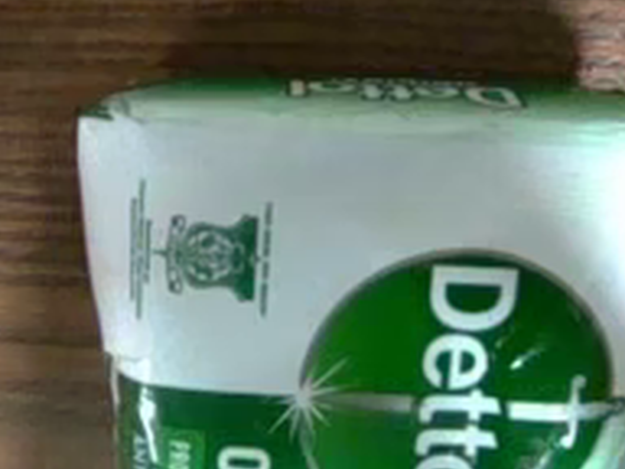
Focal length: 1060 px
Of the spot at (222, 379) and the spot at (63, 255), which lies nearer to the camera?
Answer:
spot at (222, 379)
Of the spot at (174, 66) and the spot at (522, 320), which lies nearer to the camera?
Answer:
spot at (522, 320)
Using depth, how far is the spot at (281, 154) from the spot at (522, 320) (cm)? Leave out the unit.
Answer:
2.5
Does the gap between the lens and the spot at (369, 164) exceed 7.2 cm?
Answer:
yep
